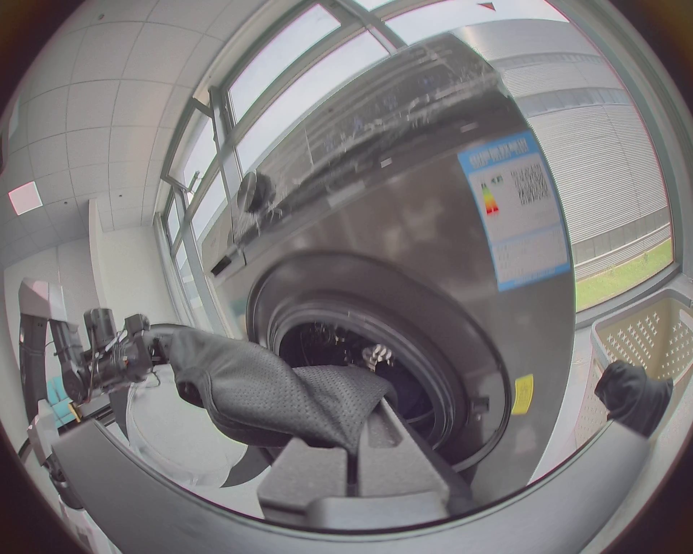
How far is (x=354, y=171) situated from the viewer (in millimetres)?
155

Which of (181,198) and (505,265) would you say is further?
(181,198)

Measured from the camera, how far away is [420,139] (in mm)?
122

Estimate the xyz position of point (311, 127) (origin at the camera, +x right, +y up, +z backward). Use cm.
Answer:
(-3.8, 15.9, -16.7)

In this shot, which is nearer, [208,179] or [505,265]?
[505,265]

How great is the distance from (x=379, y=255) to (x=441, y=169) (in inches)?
3.54

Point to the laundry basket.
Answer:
(650, 335)

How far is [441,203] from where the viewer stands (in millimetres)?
131

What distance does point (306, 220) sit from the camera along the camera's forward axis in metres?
0.198

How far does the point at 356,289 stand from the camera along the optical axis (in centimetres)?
20.3

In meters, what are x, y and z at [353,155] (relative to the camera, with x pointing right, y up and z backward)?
(0.006, 0.106, -0.148)

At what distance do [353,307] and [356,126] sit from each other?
182 millimetres

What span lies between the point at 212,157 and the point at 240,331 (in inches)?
81.27

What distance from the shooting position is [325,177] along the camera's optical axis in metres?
0.168

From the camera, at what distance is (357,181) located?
15.8 centimetres

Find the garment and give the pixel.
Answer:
(273,398)

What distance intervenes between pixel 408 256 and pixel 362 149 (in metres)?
0.101

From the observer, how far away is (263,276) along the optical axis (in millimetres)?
272

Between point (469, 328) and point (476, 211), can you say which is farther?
point (469, 328)
